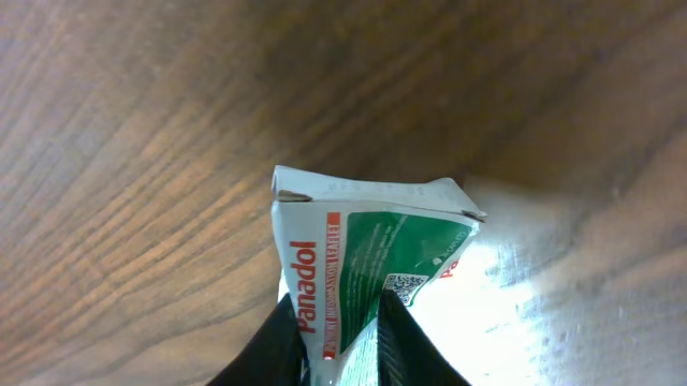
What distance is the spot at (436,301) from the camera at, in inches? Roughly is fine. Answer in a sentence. The camera sees the spot at (436,301) at a depth of 5in.
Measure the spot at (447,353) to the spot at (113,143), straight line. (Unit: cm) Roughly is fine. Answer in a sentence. The spot at (447,353) and the spot at (113,143) sit about 15cm from each other.
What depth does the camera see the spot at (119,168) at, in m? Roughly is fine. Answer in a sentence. Relative to the camera, the spot at (119,168) sits at a depth of 0.14m.
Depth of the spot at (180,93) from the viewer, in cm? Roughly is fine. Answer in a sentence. The spot at (180,93) is at a depth of 12cm.
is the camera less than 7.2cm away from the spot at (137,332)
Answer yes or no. No.
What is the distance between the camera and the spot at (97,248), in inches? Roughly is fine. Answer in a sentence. The spot at (97,248) is at a depth of 6in.
